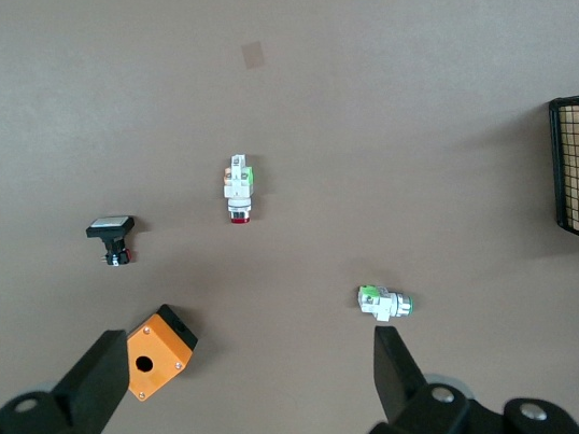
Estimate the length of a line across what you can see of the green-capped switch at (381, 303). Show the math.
True size ≈ 6.8 cm
Endpoints: (358, 303), (412, 303)
Size in pixels = 412 − 358 = 54 px
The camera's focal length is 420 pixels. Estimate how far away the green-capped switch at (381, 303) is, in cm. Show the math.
Depth = focal length × true size ÷ size in pixels = 420 × 6.8 ÷ 54 = 52.9 cm
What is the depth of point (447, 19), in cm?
48.7
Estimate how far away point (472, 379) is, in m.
0.56
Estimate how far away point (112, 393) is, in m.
0.14
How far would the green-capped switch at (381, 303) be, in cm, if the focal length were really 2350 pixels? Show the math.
Depth = focal length × true size ÷ size in pixels = 2350 × 6.8 ÷ 54 = 295.9 cm
